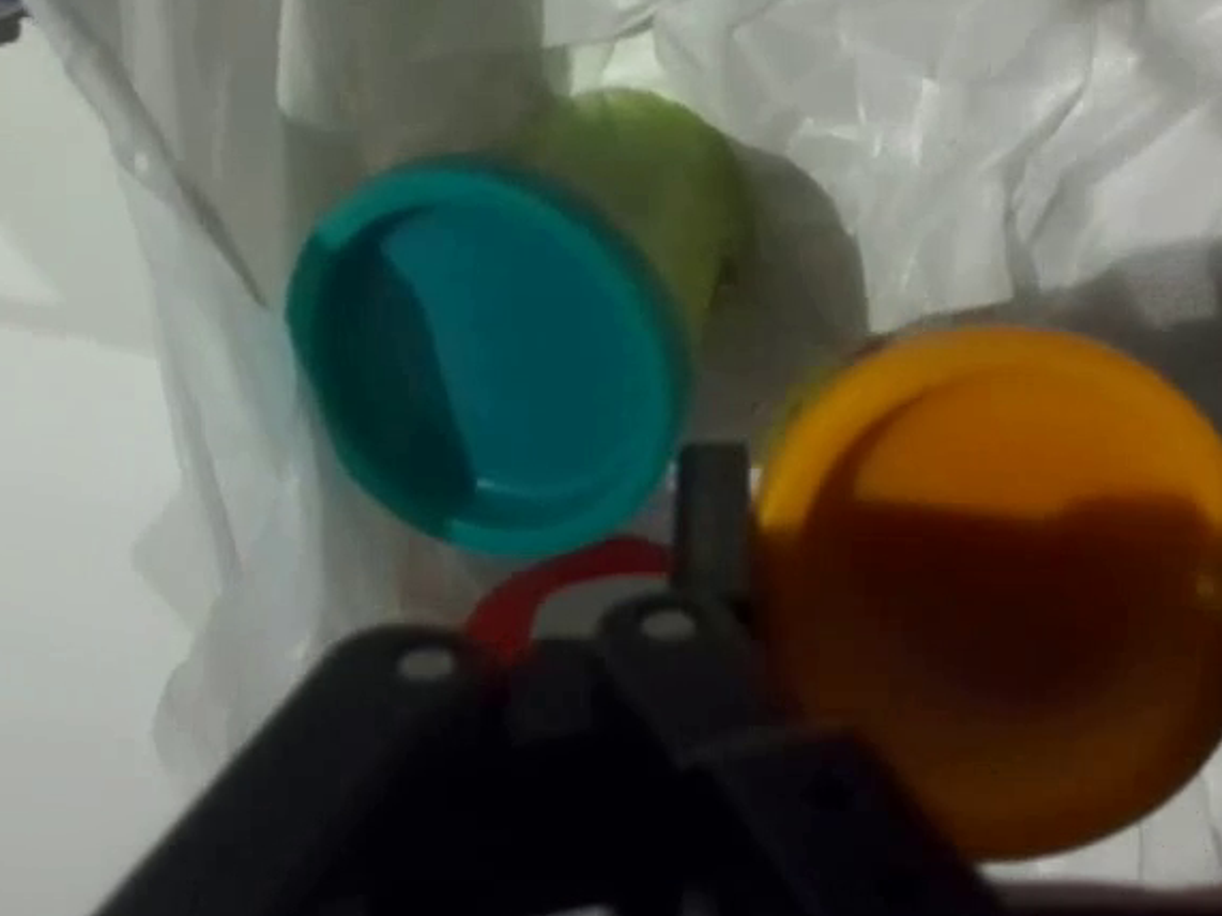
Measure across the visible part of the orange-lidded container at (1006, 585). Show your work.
Real size ~ 4.9 cm
Opposite edges: (812, 396), (1213, 748)
Size in pixels = sqrt((1213 - 812)**2 + (748 - 396)**2) = 534 px
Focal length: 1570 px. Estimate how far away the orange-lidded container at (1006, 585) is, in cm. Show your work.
Distance from the camera = focal length * real size / size in pixels = 1570 * 4.9 / 534 = 14.4 cm
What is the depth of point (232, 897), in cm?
9.3
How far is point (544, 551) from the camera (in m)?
0.195
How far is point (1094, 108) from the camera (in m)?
0.204
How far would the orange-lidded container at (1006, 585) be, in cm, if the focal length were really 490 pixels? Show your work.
Distance from the camera = focal length * real size / size in pixels = 490 * 4.9 / 534 = 4.5 cm
